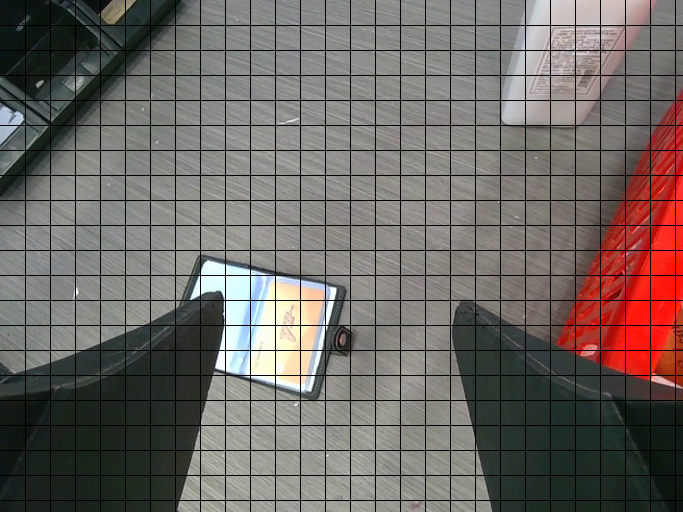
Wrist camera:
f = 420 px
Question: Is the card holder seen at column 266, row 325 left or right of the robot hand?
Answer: Easy: left.

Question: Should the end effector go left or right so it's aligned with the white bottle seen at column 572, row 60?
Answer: For the white bottle seen at column 572, row 60, it's right.

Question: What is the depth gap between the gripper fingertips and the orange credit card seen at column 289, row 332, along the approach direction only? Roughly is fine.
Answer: 11 centimetres forward.

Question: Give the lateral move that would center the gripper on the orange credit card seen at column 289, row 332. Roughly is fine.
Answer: Around 5 centimetres left.

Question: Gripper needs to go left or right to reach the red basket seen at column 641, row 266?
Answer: For the red basket seen at column 641, row 266, it's right.

